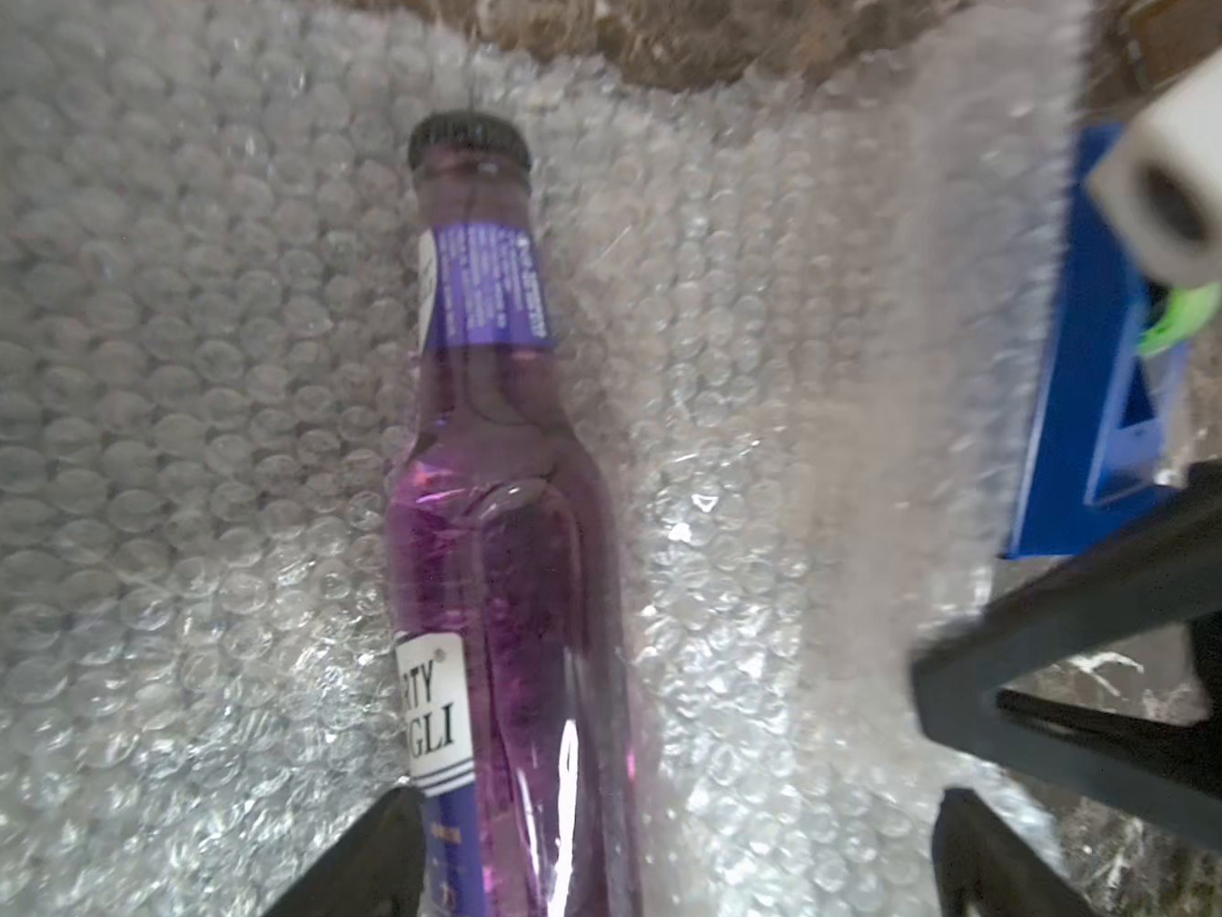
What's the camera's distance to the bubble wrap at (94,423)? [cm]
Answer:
13.6 centimetres
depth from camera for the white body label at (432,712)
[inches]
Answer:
5.0 inches
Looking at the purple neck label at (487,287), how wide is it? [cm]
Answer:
2.4 centimetres
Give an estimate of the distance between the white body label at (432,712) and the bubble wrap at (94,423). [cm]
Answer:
9.8 centimetres
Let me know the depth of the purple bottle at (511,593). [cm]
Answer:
13.0 centimetres
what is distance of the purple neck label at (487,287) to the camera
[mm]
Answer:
139 millimetres
